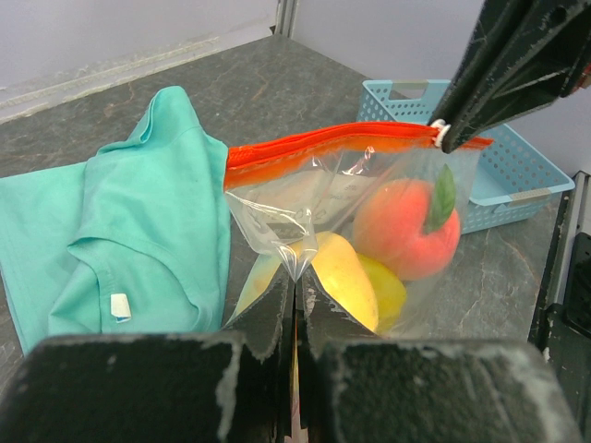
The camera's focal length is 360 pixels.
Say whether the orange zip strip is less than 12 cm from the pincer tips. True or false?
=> True
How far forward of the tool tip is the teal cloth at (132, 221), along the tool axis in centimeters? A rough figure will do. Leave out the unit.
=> 17
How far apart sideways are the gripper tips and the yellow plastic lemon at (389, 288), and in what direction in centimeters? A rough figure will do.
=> right 6
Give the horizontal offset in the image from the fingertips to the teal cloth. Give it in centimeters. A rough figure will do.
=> left 18
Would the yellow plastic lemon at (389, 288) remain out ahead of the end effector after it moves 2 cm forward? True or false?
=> True
